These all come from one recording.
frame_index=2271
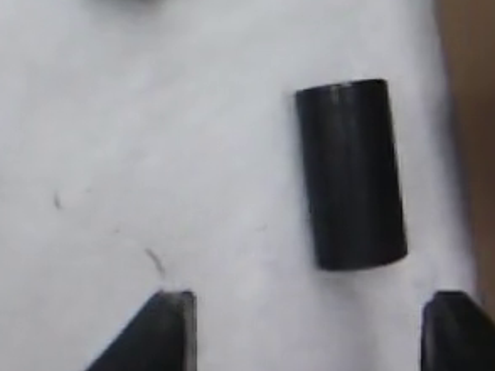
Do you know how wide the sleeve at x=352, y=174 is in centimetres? 1.7 centimeters
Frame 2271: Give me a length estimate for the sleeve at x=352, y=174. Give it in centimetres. Looks like 3.4 centimeters.
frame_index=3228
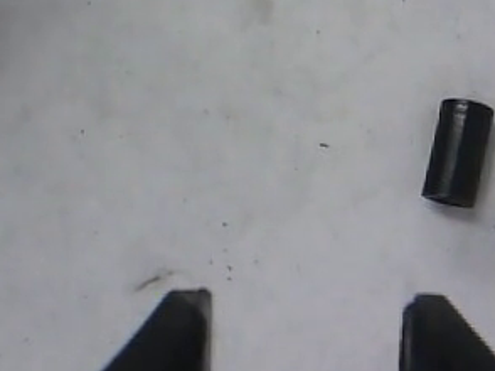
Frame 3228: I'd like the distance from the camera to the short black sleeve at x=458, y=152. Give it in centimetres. Approximately 27.6 centimeters.
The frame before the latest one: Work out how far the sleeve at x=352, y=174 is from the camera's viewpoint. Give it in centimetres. Somewhere near 14.9 centimeters.
